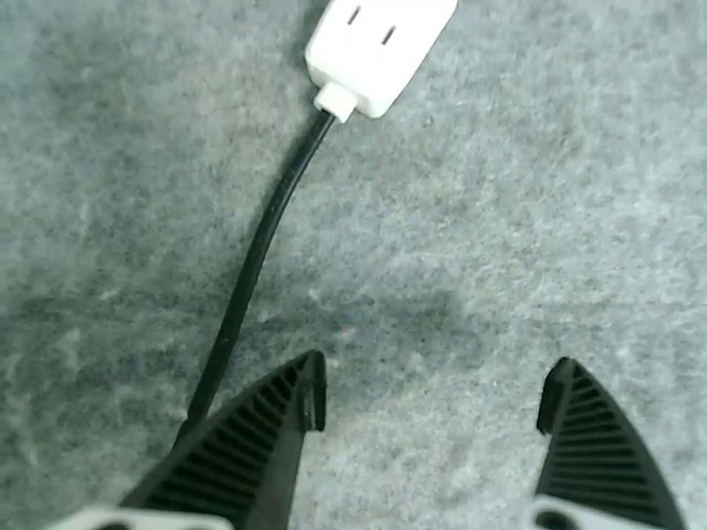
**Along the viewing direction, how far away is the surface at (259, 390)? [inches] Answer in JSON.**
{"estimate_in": 4.2}

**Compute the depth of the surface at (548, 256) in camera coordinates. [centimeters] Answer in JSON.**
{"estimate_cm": 15.4}

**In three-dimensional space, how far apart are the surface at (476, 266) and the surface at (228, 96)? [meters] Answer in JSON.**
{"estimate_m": 0.096}

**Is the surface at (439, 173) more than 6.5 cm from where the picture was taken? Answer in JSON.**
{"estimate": true}

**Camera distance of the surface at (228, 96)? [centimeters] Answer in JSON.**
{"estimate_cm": 16.1}

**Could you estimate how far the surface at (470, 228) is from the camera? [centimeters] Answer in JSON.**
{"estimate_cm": 15.6}

